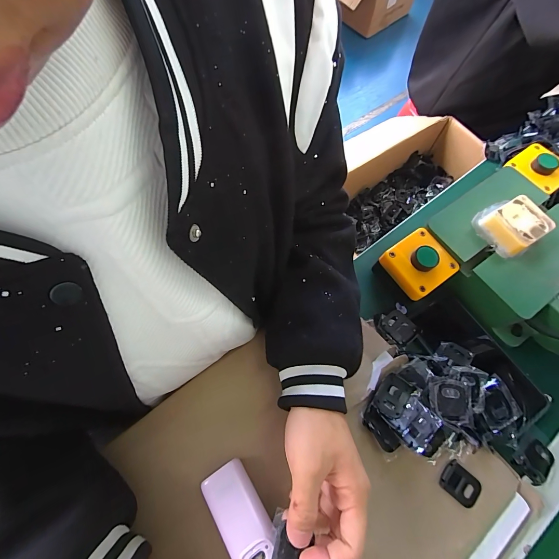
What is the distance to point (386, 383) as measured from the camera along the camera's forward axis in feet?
1.050

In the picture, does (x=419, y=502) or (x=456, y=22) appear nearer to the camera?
(x=419, y=502)

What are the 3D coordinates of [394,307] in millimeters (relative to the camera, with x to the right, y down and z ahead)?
(149, 37, 383)

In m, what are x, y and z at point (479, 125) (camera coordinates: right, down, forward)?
(0.568, -0.436, 0.834)

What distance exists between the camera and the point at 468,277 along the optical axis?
351 mm

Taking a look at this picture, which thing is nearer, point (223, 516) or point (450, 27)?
point (223, 516)

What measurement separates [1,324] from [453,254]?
40.2 cm

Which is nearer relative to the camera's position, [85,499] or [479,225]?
[85,499]

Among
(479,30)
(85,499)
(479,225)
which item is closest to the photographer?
(85,499)

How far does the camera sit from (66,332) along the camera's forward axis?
171 mm

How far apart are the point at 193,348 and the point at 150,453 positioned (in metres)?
0.135

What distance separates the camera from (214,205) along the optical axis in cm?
18.5

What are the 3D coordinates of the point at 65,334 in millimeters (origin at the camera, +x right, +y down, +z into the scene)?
(-124, 32, 171)

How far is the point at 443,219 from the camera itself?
0.367 meters

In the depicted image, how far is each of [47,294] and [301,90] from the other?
21.0cm

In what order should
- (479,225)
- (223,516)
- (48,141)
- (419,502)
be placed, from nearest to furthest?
(48,141) < (223,516) < (419,502) < (479,225)

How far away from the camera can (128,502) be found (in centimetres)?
27.3

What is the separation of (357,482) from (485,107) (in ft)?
3.219

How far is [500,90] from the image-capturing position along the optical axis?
76.7 centimetres

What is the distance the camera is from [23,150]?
112 mm

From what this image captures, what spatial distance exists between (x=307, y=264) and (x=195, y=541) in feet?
0.943

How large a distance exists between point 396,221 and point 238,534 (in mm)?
728

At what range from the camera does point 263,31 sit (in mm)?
171
